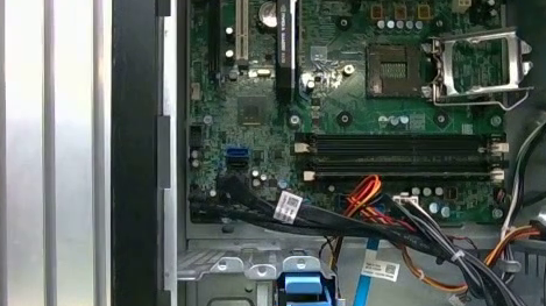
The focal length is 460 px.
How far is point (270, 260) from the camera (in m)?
0.238
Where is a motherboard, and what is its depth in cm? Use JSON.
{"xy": [324, 15], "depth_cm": 36.1}
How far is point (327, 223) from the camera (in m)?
0.284
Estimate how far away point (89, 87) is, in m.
0.375
